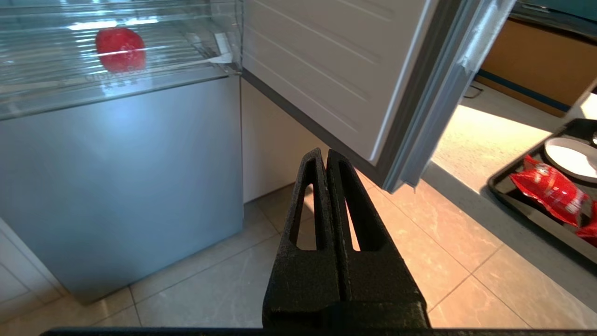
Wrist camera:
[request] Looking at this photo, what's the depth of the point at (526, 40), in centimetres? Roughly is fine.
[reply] Looks like 61 centimetres.
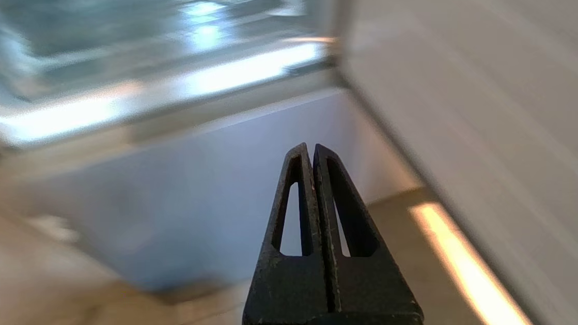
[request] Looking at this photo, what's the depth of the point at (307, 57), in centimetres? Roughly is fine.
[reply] Looks like 57 centimetres.
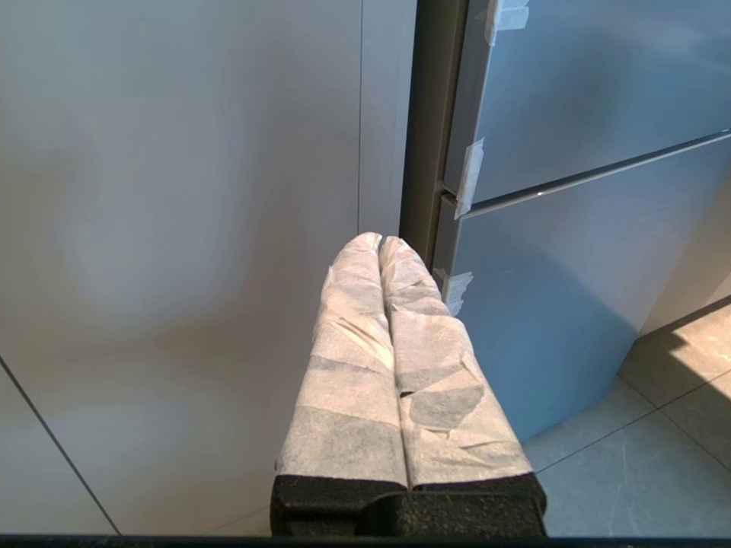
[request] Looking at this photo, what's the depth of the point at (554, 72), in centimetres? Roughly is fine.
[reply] Looks like 57 centimetres.
